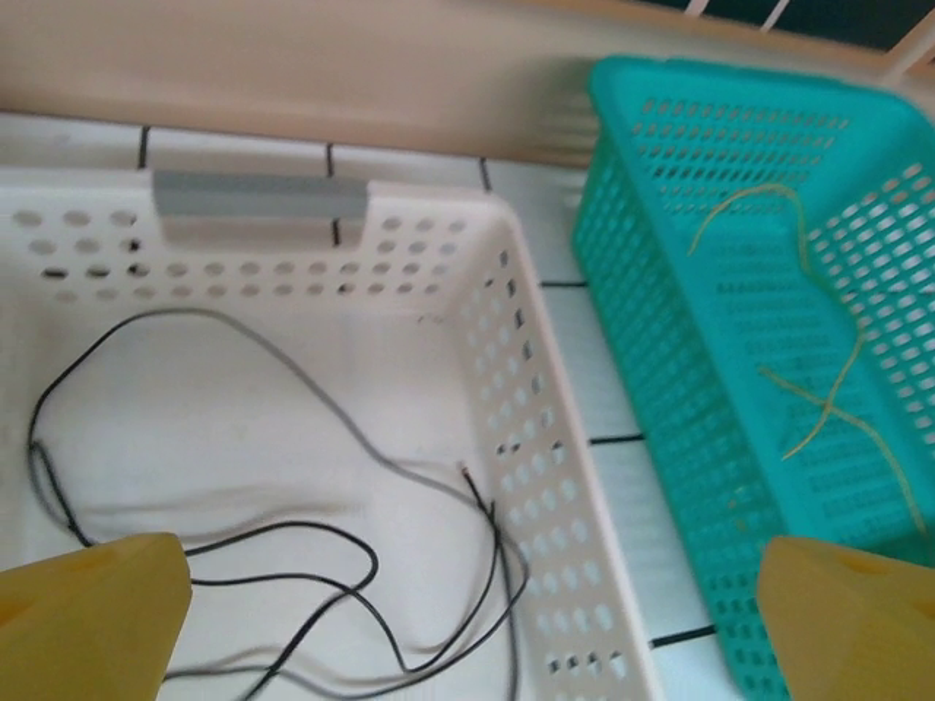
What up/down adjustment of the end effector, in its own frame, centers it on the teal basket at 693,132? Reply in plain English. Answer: In the gripper's own frame, the vertical correction needed to align with the teal basket at 693,132 is 3.8 centimeters up.
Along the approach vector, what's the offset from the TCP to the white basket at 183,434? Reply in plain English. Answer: Depth-wise, along the approach, the white basket at 183,434 lies in front of the fingers by 13.7 centimeters.
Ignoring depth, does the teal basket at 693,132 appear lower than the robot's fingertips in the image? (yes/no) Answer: No.
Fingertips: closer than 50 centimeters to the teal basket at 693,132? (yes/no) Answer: yes
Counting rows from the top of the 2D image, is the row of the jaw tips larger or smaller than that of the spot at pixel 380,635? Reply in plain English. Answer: The row number is smaller for the jaw tips.
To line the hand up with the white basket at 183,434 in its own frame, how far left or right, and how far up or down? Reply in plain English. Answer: The alignment correction needed for the white basket at 183,434 in the end effector's frame is 12.4 centimeters left and 6.9 centimeters down.
